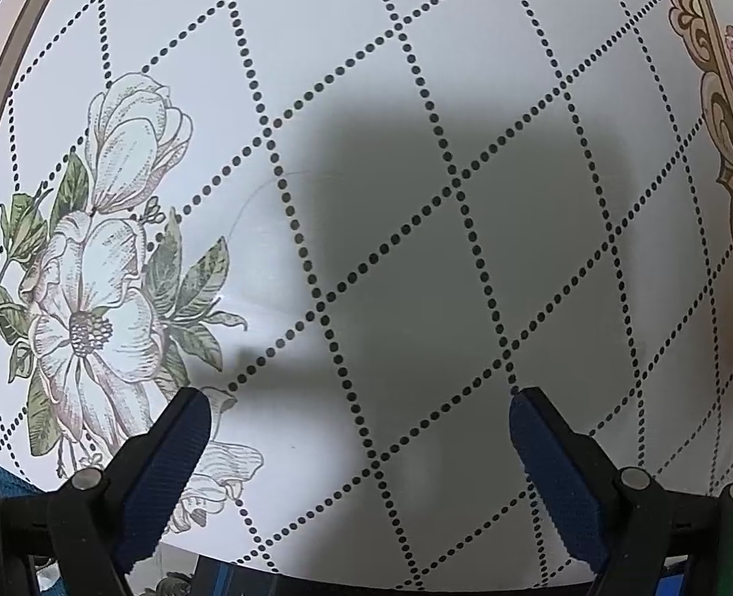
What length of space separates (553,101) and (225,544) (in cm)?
28.4

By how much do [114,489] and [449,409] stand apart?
5.94 inches

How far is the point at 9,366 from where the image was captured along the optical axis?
0.582 feet

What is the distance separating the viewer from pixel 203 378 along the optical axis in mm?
183

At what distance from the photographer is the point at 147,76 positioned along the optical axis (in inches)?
6.40

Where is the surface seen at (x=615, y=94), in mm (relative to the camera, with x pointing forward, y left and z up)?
(169, -129, 101)

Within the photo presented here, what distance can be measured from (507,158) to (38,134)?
9.62 inches

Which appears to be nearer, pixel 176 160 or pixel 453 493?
pixel 176 160

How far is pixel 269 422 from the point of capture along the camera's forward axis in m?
0.186

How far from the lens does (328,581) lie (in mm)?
199

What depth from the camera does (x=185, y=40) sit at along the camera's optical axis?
16.1 centimetres

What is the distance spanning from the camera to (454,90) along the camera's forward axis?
0.169 metres

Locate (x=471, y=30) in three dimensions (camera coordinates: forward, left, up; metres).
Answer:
(0.163, -0.050, 0.124)

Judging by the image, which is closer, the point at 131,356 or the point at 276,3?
the point at 276,3

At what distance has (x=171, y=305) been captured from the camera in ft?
0.584

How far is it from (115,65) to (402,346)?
200mm

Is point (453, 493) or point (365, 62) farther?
point (453, 493)

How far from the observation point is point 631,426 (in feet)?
0.636

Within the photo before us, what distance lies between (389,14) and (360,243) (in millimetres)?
110

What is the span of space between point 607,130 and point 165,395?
0.832 feet

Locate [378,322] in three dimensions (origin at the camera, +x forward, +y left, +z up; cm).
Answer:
(18.3, -0.5, -1.0)
